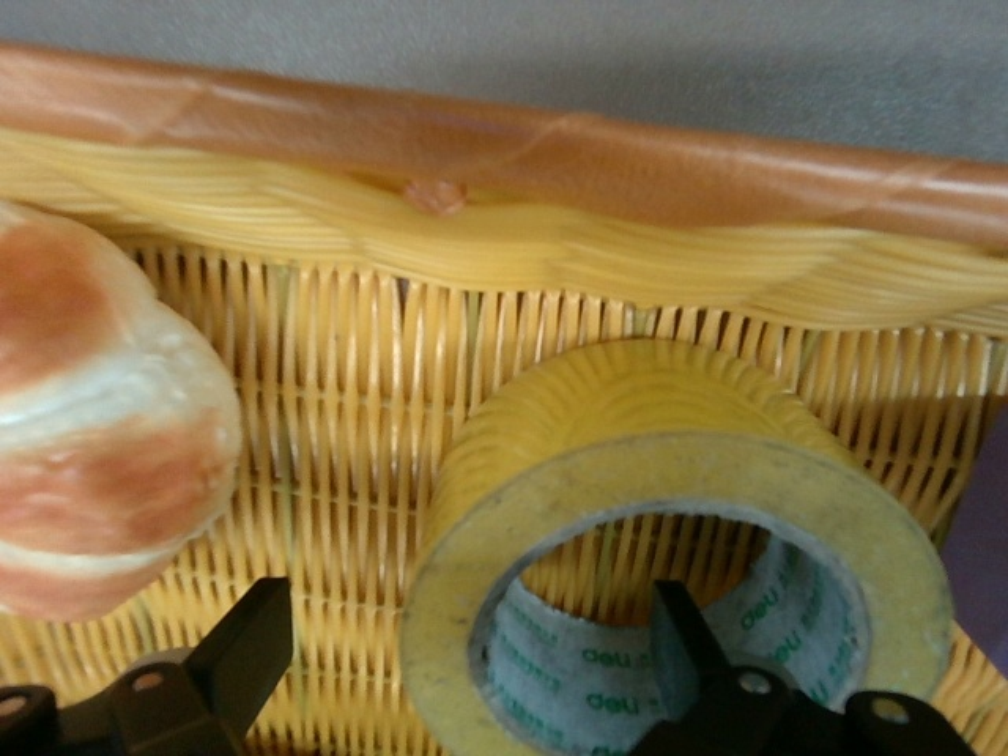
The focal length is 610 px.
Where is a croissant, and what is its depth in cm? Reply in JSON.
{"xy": [95, 410], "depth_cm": 11.3}
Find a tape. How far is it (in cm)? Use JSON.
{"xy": [678, 410], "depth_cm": 11.6}
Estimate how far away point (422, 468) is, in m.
0.166
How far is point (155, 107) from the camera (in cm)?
7.8
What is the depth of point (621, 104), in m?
0.134
